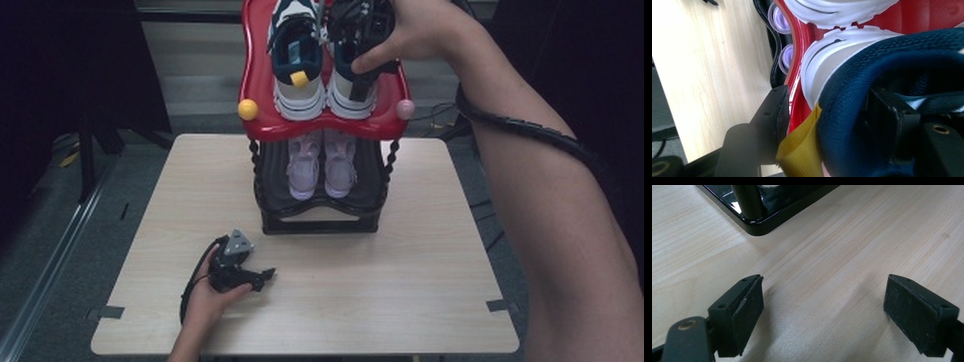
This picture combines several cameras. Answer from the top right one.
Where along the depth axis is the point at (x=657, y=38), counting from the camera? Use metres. 0.392 metres
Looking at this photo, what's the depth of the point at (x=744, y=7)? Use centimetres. 41.4 centimetres
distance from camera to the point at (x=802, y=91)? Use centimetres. 16.0 centimetres
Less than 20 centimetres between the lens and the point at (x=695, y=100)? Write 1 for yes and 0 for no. 0
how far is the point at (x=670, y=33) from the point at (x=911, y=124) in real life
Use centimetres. 49.5 centimetres
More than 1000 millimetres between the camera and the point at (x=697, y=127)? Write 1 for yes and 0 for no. 0
